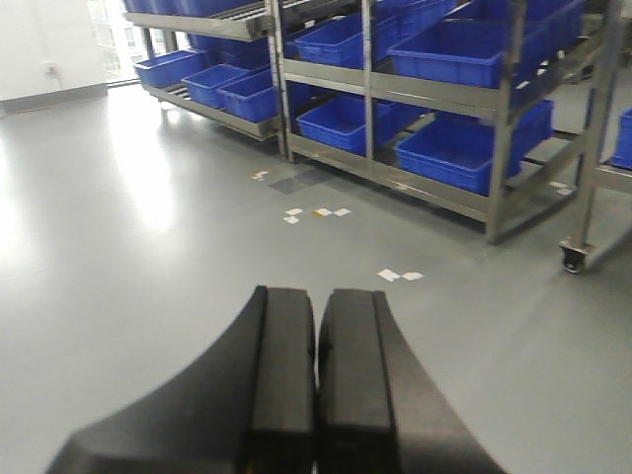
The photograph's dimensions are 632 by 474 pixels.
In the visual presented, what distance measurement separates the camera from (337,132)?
230.7 centimetres

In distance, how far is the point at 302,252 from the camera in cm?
185.2

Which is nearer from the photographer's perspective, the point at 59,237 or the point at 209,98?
the point at 59,237

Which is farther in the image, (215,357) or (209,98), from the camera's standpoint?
(209,98)

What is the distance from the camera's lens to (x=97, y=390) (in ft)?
4.28

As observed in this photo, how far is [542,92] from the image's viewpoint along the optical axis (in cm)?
174.1

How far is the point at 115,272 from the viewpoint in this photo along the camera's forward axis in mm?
1808

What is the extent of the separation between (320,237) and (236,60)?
2.05 metres

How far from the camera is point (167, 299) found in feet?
5.37

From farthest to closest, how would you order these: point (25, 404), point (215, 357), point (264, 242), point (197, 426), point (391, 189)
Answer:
point (391, 189)
point (264, 242)
point (25, 404)
point (215, 357)
point (197, 426)

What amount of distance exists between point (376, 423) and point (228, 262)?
177.5cm

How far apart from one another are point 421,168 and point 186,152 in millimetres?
1537

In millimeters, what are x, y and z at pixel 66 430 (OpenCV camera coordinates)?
(-595, 535, 1211)

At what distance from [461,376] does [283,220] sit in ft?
3.39

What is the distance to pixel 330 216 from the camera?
2.10m

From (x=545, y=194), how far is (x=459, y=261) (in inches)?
27.90

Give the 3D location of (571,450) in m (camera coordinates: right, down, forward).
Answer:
(0.568, 0.513, 1.062)

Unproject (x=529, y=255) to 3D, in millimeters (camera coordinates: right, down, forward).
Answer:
(786, 149, 1747)

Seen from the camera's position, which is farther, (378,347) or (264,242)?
(264,242)

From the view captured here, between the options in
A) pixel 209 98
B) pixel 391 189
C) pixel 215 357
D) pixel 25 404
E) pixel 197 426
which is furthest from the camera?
pixel 209 98

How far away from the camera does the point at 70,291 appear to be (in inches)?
67.48

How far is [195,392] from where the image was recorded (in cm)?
7.9

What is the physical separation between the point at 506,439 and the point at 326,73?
66.44 inches
